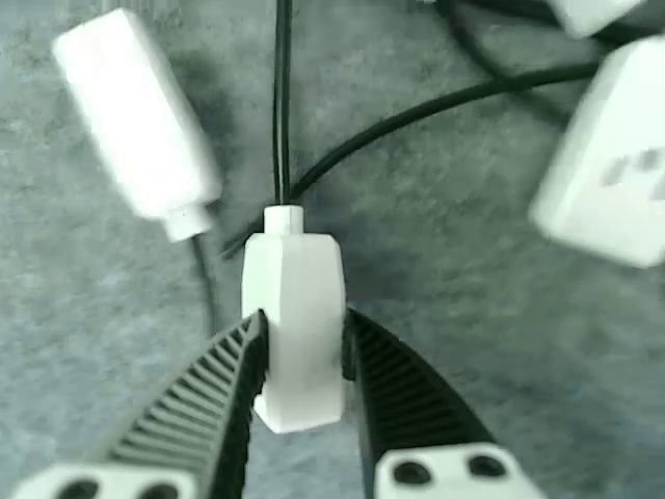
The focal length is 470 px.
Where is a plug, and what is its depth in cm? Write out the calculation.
Location: (156, 153)
Edge pixels: (99, 149), (189, 104)
Span in pixels = √((189 − 99)² + (149 − 104)²) = 101 px
Real span ≈ 2.4 cm
Distance from the camera = focal length × real span ÷ span in pixels = 470 × 2.4 ÷ 101 = 11.2 cm
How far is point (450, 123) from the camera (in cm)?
13.3
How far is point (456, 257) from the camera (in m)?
0.136
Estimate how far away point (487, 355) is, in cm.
13.9
